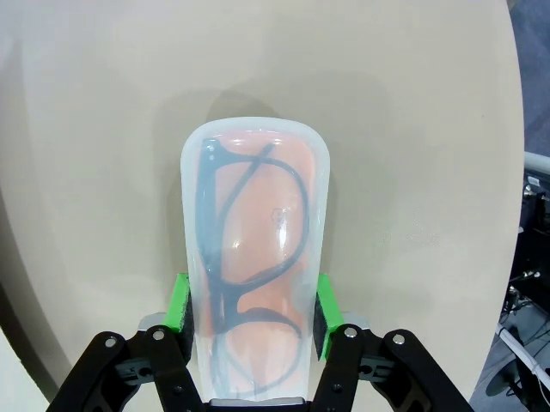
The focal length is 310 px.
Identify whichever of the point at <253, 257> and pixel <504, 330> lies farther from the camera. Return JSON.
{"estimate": "pixel <504, 330>"}
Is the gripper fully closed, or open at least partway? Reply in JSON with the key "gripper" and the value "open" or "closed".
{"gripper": "open"}
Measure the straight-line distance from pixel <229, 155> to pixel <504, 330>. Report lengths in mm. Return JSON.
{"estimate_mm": 1853}
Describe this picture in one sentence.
A black gripper with green pads holds a translucent case with a pair of dark-framed glasses and something peach-coloured inside, above a pale tabletop.
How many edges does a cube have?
Twelve edges
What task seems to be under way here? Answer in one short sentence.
The gripper seems to be picking up or placing a glasses case.
